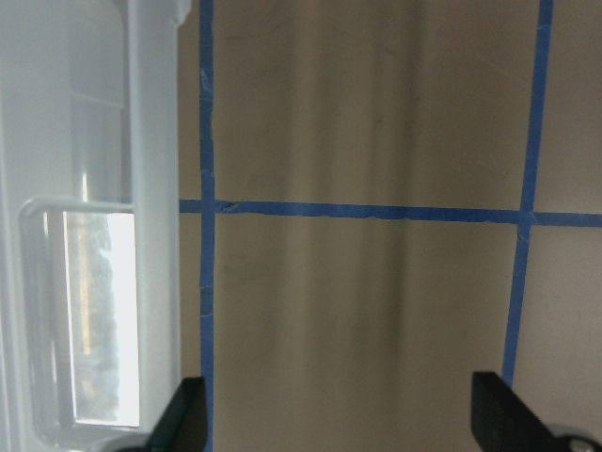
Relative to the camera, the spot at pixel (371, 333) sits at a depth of 34.3 cm.
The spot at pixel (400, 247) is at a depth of 33.2 cm.
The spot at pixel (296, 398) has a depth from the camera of 35.1 cm.
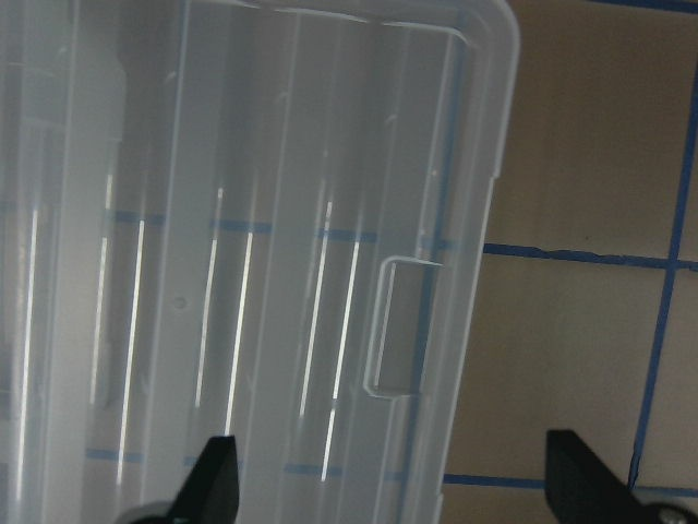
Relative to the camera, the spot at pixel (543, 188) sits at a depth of 48.0 cm.
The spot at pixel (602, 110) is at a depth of 47.1 cm.
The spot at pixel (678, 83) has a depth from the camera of 47.0 cm.
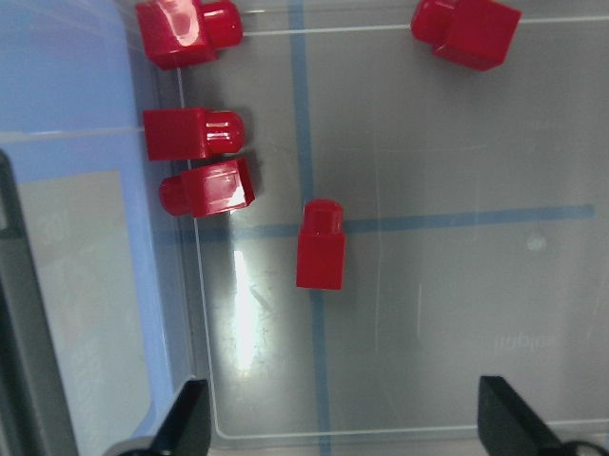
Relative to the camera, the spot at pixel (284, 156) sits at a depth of 31.0 cm.
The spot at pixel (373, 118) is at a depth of 30.4 cm.
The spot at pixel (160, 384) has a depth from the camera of 29.8 cm.
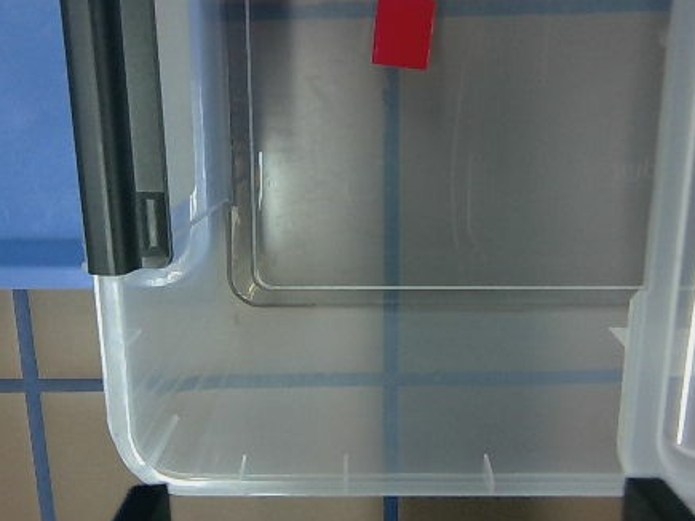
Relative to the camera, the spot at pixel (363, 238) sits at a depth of 46.5 cm.
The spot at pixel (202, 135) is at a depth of 40.5 cm.
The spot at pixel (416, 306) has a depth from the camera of 47.7 cm.
